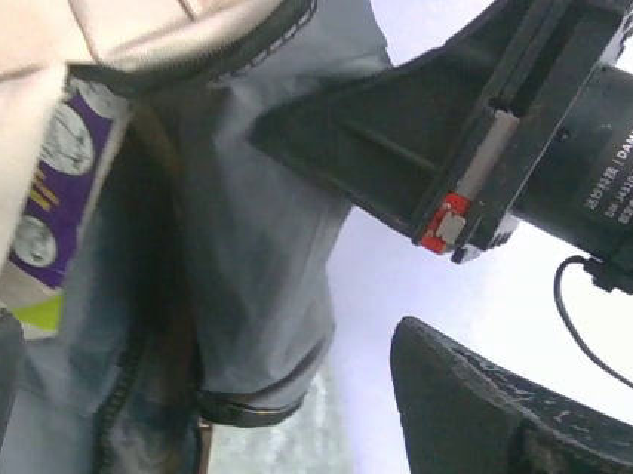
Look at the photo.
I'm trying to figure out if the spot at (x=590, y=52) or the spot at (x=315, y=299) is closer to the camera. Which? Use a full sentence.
From the camera's viewpoint, the closer of the spot at (x=590, y=52) and the spot at (x=315, y=299) is the spot at (x=590, y=52).
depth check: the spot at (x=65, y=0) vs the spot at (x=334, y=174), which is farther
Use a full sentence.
Looking at the spot at (x=65, y=0) and the spot at (x=334, y=174), the one further back is the spot at (x=334, y=174).
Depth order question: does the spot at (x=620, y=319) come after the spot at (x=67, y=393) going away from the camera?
yes
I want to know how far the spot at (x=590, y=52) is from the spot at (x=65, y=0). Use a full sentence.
From the spot at (x=590, y=52) to the spot at (x=65, y=0) it is 0.161 meters.
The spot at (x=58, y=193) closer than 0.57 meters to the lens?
yes
